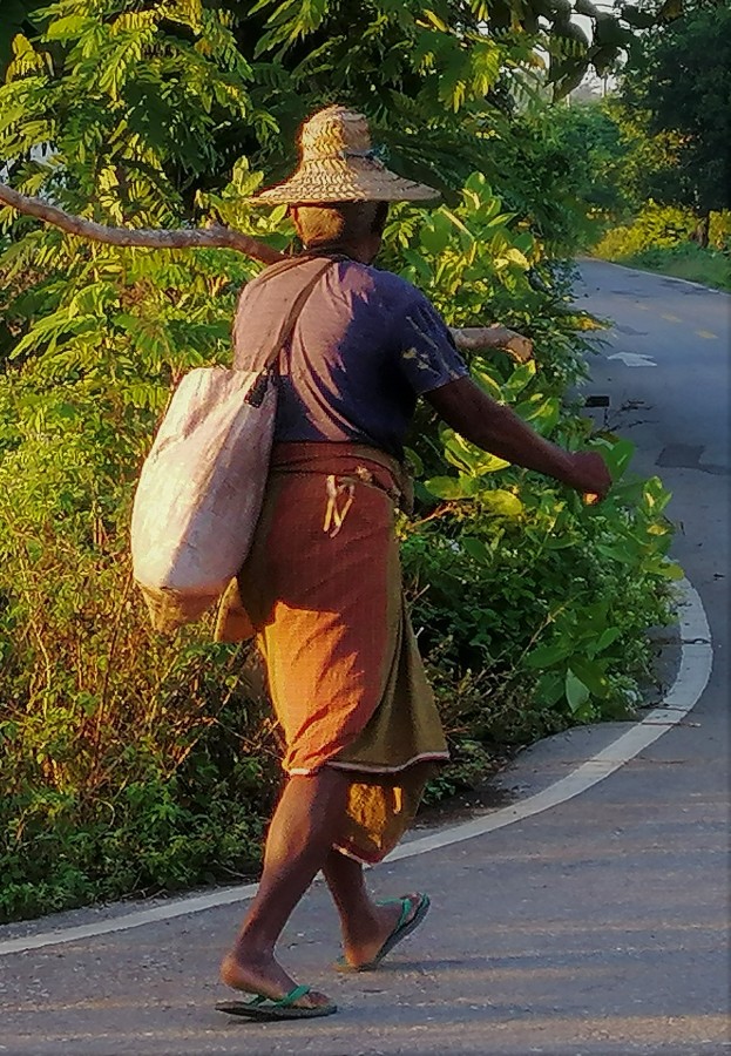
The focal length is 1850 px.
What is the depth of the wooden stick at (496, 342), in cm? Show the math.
Edges: (450, 331), (532, 348)
Physical size ≈ 23.2 cm
Size in the image = √((532 − 450)² + (348 − 331)²) = 84 px
Distance = focal length × physical size ÷ size in the image = 1850 × 23.2 ÷ 84 = 511.0 cm
